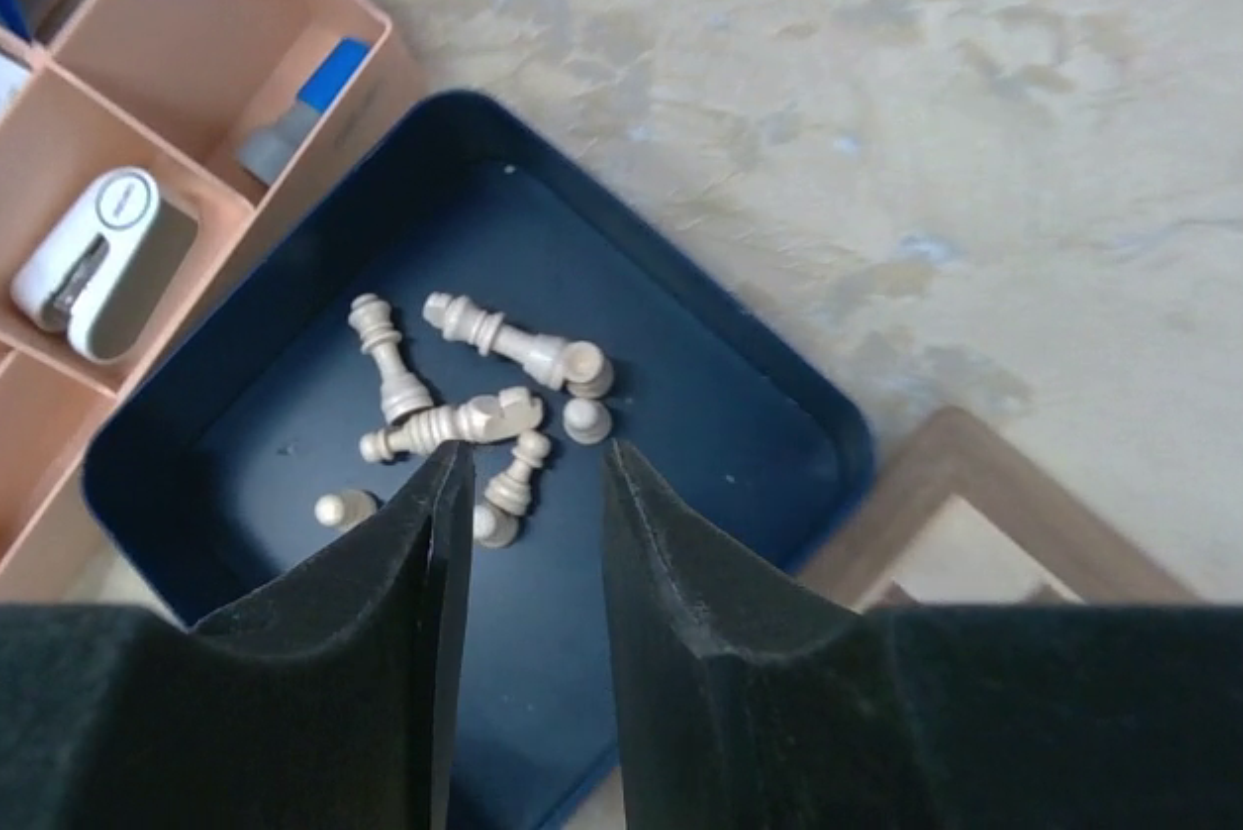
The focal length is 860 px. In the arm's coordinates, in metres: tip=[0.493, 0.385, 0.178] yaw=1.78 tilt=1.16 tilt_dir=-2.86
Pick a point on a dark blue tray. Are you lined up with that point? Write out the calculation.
Dark blue tray: at (468, 214)
Where the gripper would land if lowered straight down: (614, 525)
Offset right in the picture ≈ -0.053 m
Offset up in the picture ≈ 0.117 m
Picture right, in the arm's axes = (cos(yaw), sin(yaw)) = (cos(1.78), sin(1.78)) = (-0.208, 0.978)
Picture up, in the arm's axes = (-sin(yaw), cos(yaw)) = (-0.978, -0.208)
Move = offset right × picture right + offset up × picture up = -0.053 × (-0.208, 0.978) + 0.117 × (-0.978, -0.208) = (-0.103, -0.076) m
Goal = tip + move = (0.493, 0.385) + (-0.103, -0.076) = (0.390, 0.309) m
Length of the move = √((-0.103)² + (-0.076)²) = 0.128 m
Lined up (within 0.02 m)? 0.128 ≥ 0.02, so no
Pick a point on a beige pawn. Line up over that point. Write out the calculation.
Beige pawn: at (507, 492)
Where the gripper would land if lowered straight down: (614, 525)
Offset right in the picture ≈ -0.035 m
Offset up in the picture ≈ 0.010 m
Picture right, in the arm's axes = (cos(yaw), sin(yaw)) = (cos(1.78), sin(1.78)) = (-0.208, 0.978)
Picture up, in the arm's axes = (-sin(yaw), cos(yaw)) = (-0.978, -0.208)
Move = offset right × picture right + offset up × picture up = -0.035 × (-0.208, 0.978) + 0.010 × (-0.978, -0.208) = (-0.003, -0.036) m
Goal = tip + move = (0.493, 0.385) + (-0.003, -0.036) = (0.490, 0.349) m
Length of the move = √((-0.003)² + (-0.036)²) = 0.036 m
Already lined up (within 0.02 m)? 0.036 ≥ 0.02, so no
